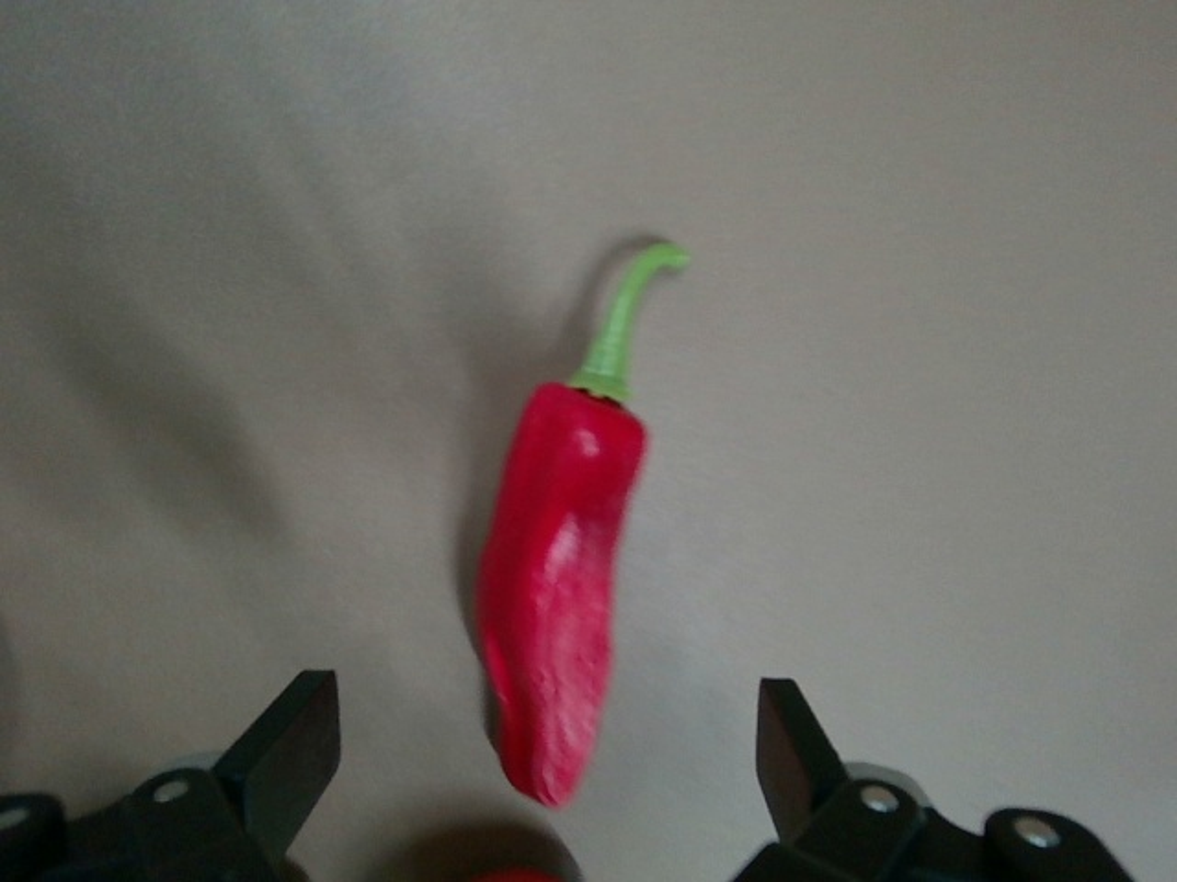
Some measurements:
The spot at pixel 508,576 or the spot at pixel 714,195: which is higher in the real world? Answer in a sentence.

It's the spot at pixel 508,576.

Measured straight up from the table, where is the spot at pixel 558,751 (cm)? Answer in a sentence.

Its height is 3.3 centimeters.

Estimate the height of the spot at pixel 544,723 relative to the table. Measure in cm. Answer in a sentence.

It's 3.4 centimeters up.

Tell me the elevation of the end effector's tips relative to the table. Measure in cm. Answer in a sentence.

I'd estimate 6.1 centimeters.

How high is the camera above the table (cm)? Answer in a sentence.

The camera is at 20.4 centimeters.

